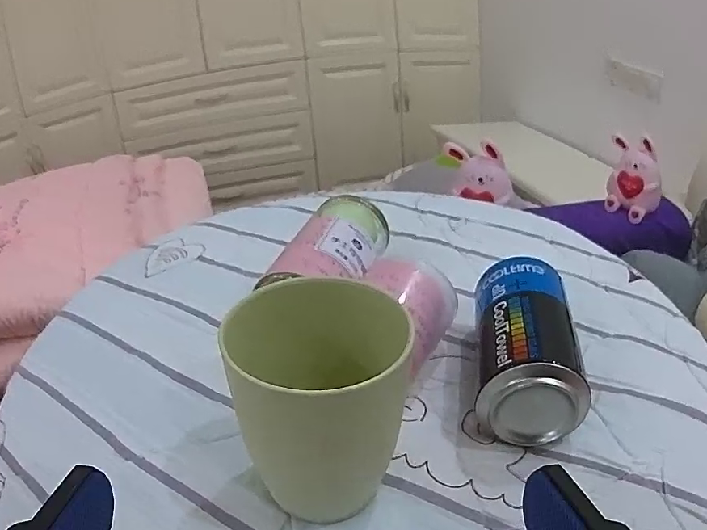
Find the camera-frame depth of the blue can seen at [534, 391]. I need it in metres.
Looks like 0.237 m.
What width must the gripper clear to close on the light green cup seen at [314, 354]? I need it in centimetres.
I'd put it at 7.1 cm.
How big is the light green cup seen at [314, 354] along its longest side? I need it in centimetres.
around 11.6 cm
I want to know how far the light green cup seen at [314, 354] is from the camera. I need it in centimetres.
That's 25.0 cm.
